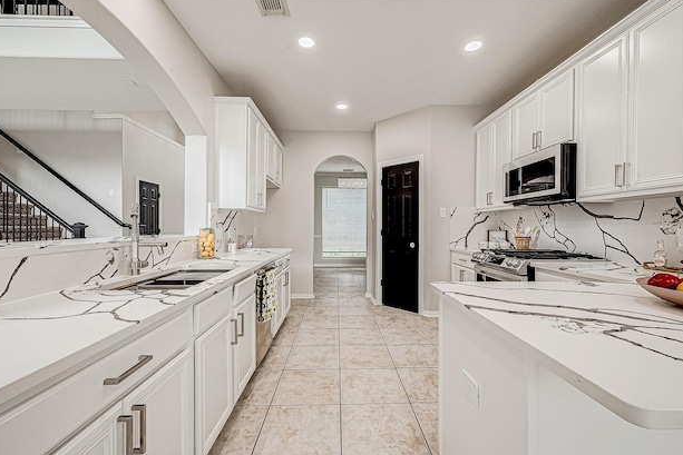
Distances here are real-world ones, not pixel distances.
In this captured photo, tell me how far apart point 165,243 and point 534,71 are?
382 cm

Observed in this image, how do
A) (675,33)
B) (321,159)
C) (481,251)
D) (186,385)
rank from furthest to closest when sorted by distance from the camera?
(321,159)
(481,251)
(675,33)
(186,385)

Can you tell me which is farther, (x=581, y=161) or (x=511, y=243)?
(x=511, y=243)

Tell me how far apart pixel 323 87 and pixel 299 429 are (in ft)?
10.9

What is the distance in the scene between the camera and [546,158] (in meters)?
2.49

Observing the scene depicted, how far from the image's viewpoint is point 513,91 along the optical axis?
3657 millimetres

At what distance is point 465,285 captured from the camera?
55.5 inches

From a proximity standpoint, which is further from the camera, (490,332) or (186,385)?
(186,385)

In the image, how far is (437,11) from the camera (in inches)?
89.8

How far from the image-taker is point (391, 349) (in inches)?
116

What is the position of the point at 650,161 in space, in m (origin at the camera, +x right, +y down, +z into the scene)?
(1.80, -0.38, 1.78)

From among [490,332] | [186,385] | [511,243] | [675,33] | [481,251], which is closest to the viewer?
[490,332]

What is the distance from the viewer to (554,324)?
2.73 feet

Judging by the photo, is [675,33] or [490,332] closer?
[490,332]

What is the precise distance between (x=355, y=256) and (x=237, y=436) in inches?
285

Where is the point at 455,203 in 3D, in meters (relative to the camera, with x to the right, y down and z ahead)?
(1.51, -0.32, 4.08)

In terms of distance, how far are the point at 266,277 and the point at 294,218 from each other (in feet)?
8.39

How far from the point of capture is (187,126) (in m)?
2.76

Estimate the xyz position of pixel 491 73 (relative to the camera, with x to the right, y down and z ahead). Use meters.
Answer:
(1.58, -1.62, 3.24)

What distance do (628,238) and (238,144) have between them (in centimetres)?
341

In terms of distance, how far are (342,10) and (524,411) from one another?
259cm

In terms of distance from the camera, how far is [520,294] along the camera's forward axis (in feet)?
3.92

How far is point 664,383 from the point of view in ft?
1.70
